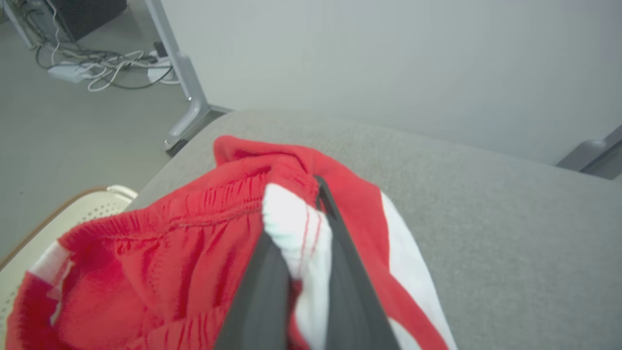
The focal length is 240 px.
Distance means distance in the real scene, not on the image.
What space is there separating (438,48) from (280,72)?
35.7 cm

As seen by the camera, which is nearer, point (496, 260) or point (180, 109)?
point (496, 260)

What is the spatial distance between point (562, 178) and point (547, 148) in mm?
361

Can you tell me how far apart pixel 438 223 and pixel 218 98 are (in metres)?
0.76

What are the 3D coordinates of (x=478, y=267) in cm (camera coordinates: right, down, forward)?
(12.4, 7.3, 17.3)

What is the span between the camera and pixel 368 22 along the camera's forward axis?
444mm

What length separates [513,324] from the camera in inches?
5.82

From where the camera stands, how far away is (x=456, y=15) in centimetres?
38.5

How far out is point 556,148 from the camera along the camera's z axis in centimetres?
48.0

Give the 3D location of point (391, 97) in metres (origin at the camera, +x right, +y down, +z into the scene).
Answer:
(0.184, -0.162, 0.541)

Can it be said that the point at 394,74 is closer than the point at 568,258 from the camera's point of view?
No

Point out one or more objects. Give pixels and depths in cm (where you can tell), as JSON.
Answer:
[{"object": "pale perforated basket", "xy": [73, 214], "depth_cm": 48.5}, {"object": "garment", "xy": [170, 253]}, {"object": "metal leg", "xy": [189, 97], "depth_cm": 81.9}]

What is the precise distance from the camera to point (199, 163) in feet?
0.85

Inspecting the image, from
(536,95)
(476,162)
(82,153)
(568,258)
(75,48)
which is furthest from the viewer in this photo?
(75,48)

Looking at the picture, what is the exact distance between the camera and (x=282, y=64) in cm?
58.5

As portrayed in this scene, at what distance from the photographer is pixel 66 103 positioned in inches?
36.85

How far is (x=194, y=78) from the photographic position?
0.74 meters

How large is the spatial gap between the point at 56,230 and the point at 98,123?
1.830 ft
